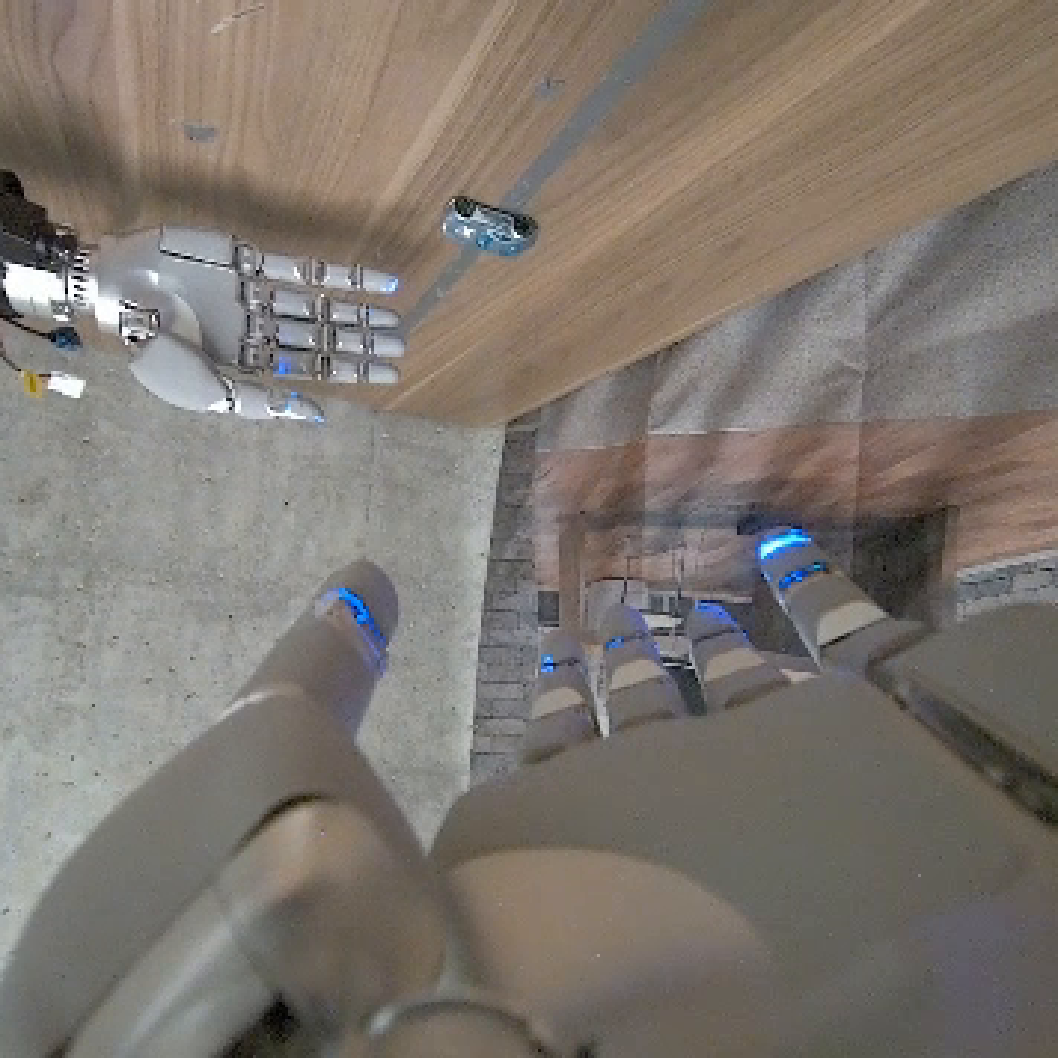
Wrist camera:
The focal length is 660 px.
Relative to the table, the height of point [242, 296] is 9.0 centimeters.
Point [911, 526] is 19.7 centimeters above the table.
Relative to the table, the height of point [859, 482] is 16.0 centimeters.
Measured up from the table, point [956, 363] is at 9.1 centimeters.
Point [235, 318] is 10.4 centimeters above the table.
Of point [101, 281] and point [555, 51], point [101, 281] is higher.
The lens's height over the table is 28.3 centimeters.
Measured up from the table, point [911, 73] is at 0.0 centimeters.
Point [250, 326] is 10.6 centimeters above the table.
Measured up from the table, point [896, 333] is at 5.7 centimeters.
